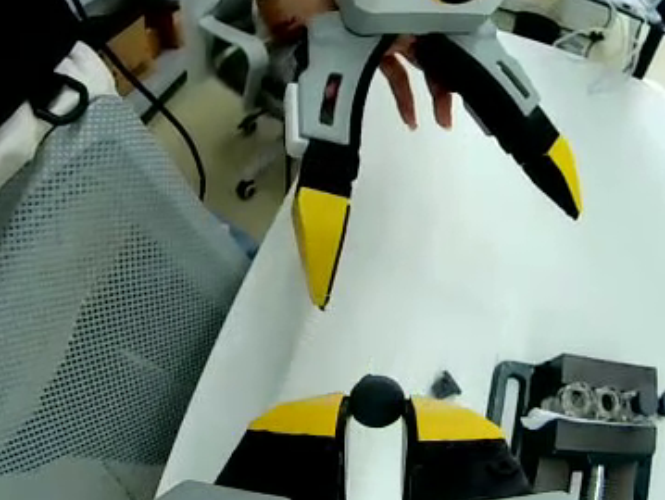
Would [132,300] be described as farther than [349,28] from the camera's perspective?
Yes

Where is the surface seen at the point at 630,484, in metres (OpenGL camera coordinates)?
(0.184, -0.160, -0.163)

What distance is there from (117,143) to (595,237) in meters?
0.376

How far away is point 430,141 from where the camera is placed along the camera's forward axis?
357mm

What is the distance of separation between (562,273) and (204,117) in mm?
1487

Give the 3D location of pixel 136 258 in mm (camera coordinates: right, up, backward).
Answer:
(-125, -8, -228)

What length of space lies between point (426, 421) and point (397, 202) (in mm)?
238

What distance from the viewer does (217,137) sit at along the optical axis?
4.567 ft

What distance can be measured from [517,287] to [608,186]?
181mm

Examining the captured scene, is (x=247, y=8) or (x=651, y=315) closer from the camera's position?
(x=651, y=315)

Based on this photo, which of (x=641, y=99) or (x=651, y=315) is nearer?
(x=651, y=315)

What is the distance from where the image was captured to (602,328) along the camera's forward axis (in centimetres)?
24.8

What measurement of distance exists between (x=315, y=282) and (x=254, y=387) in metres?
0.117

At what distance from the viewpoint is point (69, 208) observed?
7.17 inches

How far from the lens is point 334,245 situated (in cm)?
16.0

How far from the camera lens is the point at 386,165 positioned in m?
0.339

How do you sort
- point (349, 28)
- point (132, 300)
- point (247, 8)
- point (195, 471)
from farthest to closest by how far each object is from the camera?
point (247, 8) > point (132, 300) > point (195, 471) > point (349, 28)

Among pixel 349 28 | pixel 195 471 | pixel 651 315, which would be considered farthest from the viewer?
pixel 651 315

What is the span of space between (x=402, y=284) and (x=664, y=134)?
0.457m

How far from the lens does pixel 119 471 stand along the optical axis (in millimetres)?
213

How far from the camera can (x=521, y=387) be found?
0.228m

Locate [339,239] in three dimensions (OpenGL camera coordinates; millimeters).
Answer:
(3, 4, -160)

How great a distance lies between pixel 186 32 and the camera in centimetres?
95.7
